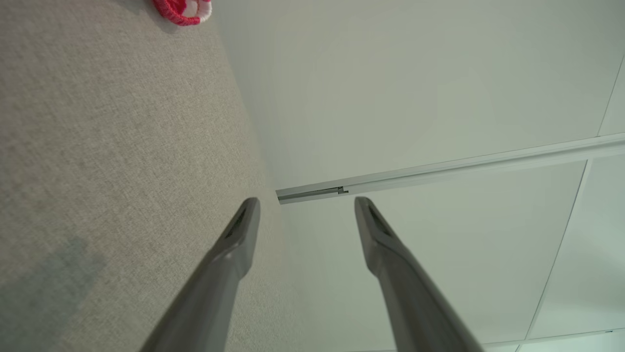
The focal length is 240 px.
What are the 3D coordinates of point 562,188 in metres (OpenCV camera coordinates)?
(0.691, 0.053, 0.625)

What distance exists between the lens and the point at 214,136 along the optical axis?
25.4cm

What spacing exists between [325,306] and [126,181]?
3.517 ft

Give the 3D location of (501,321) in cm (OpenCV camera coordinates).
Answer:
(74.0, 59.0, 88.6)

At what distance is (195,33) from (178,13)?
2.34 inches

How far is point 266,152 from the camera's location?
70.2cm

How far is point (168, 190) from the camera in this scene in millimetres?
177

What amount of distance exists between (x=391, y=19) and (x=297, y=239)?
712mm

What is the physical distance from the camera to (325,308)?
1032mm

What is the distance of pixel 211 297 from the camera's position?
0.063 metres

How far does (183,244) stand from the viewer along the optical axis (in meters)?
0.181

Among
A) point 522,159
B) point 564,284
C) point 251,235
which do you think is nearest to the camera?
point 251,235

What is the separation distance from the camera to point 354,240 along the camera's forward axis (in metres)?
0.839

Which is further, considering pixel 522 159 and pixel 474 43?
pixel 522 159

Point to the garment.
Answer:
(183, 10)

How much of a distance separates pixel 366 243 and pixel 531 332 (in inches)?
52.51

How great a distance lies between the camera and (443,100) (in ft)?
1.887

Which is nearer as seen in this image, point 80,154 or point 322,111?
point 80,154
